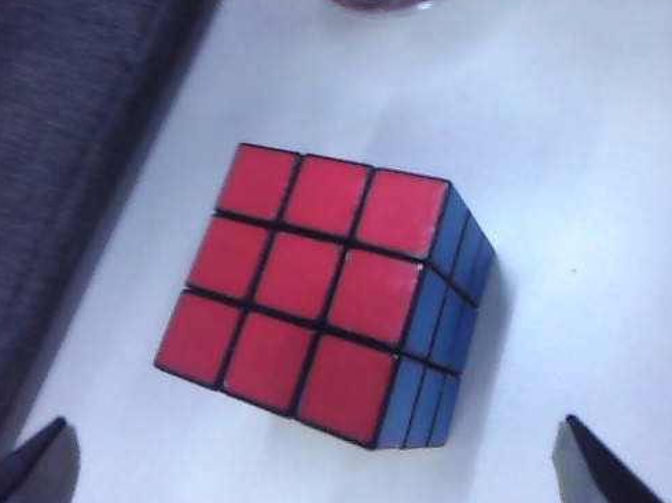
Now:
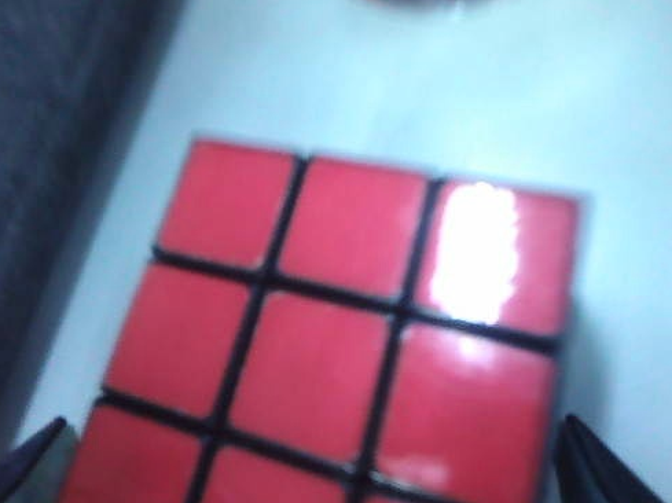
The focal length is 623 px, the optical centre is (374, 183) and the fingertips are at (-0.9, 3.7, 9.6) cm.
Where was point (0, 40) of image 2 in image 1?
[92, 21]
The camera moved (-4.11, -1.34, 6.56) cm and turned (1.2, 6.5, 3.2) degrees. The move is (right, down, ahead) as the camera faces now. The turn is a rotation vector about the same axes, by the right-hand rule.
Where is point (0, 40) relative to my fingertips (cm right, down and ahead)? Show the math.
Match in image 1: (92, 21)
Lens distortion: small
Without the rotation = (92, 21) rotated by (-1.2, -6.5, -3.2) degrees = (-5, 44)
Parallax in x = -5 − 0 = -5 px, too small to triangulate
Depth by eye ≈ 16.5 cm
Right of the camera = (x − centre x) × depth ÷ focal length = (0 − 374) × 16.5 ÷ 623 = -9.9 cm
Down from the camera = (y − centre y) × depth ÷ focal length = (40 − 183) × 16.5 ÷ 623 = -3.8 cm
From the fingertips = (right, down, depth) − fingertips = (-9.9, -3.8, 16.5) − (-0.9, 3.7, 9.6) = (-9.0, -7.5, 6.9) cm
Between the fingers? no
